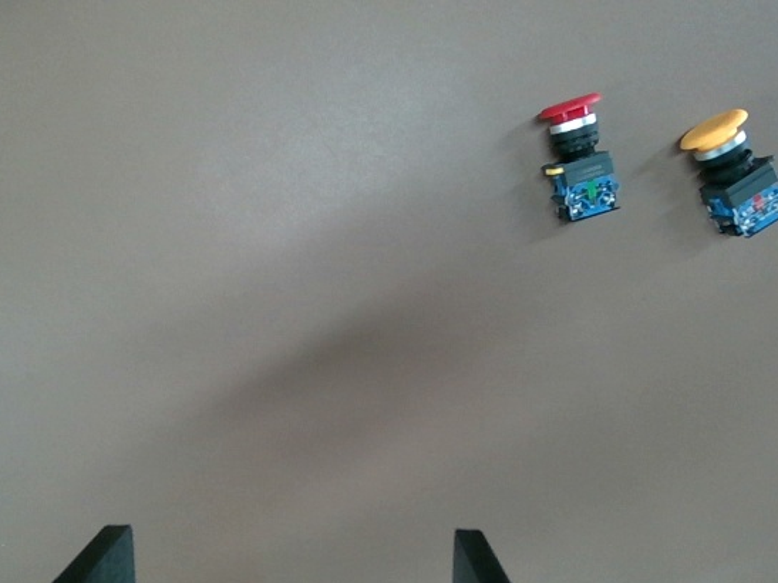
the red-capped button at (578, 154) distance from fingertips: 33 cm
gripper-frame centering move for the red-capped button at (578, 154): right 18 cm; up 16 cm
